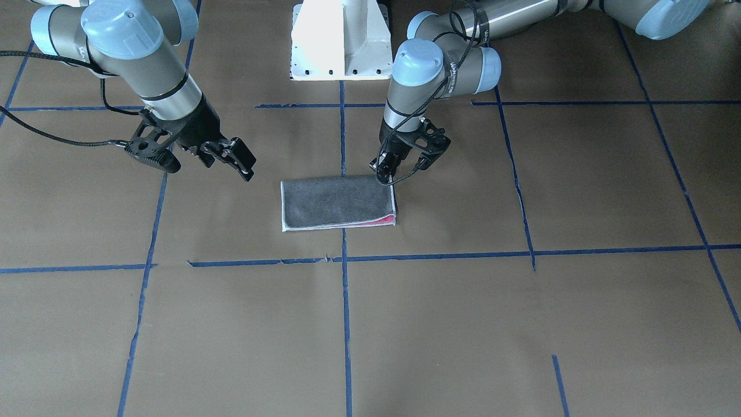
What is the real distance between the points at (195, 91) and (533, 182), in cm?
72.9
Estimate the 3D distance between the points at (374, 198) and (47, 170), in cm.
72.8
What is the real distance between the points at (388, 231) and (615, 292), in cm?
48.8
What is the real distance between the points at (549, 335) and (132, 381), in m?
0.79
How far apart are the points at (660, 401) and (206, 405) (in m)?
0.84
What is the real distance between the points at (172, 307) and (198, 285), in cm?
6.1
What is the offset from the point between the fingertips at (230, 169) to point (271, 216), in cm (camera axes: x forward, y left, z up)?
13.0, -4.4, -8.8
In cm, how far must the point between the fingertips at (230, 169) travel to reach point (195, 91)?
19.7
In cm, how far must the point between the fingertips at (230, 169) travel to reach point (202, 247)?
20.2
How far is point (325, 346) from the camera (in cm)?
76.4
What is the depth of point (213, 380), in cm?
72.9
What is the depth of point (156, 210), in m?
0.86
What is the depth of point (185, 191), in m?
0.88
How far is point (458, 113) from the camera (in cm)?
100.6
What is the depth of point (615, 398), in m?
0.75
